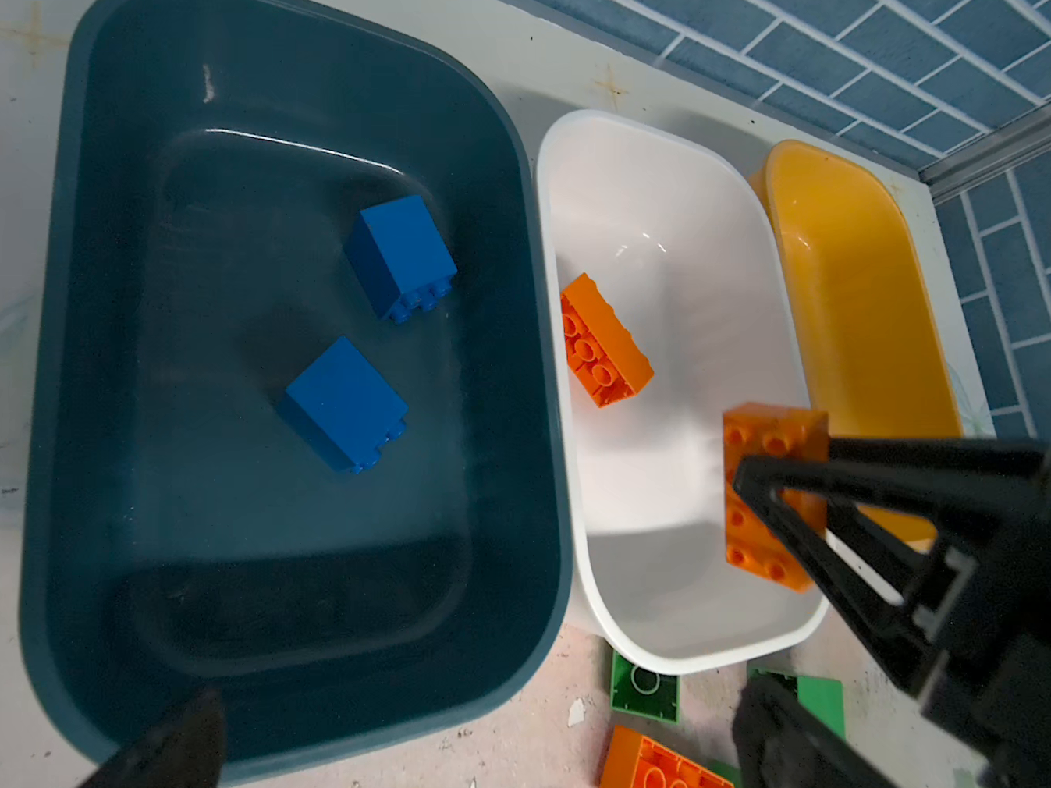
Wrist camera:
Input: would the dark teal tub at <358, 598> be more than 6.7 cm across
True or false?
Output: true
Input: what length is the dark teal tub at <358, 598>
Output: roughly 24.1 cm
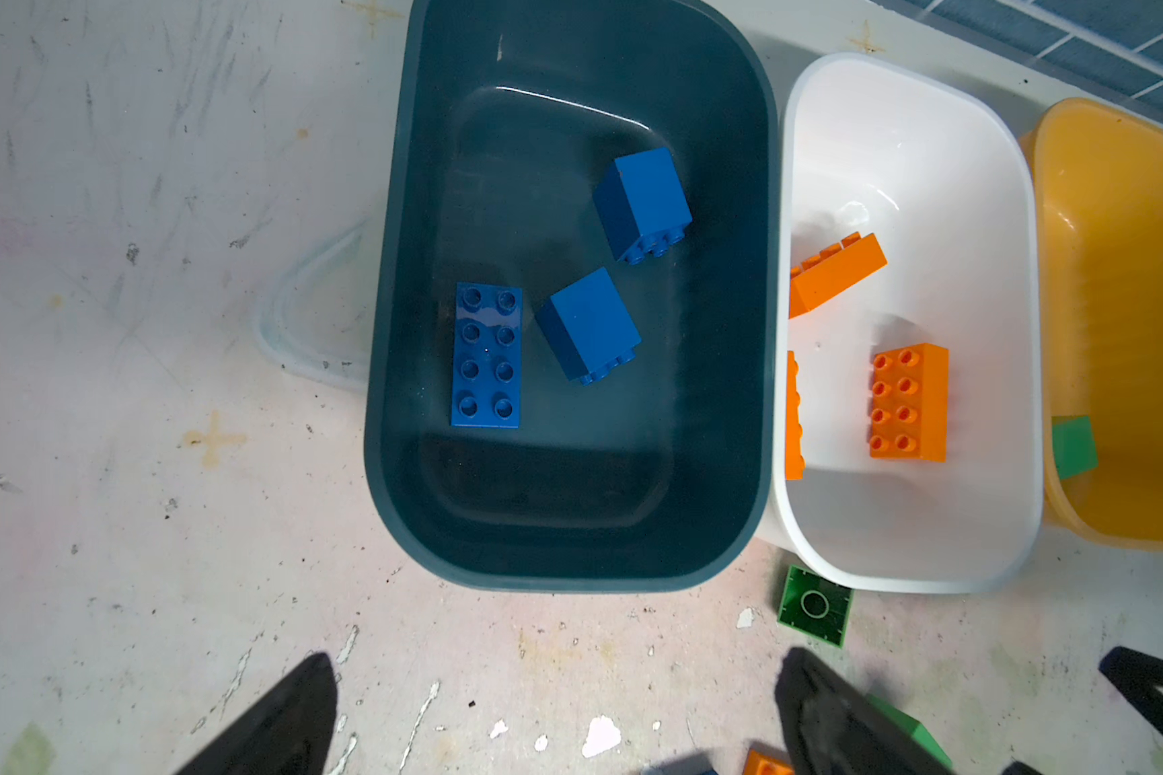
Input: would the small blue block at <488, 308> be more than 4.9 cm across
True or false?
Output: false
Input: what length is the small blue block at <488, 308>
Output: roughly 6.2 cm
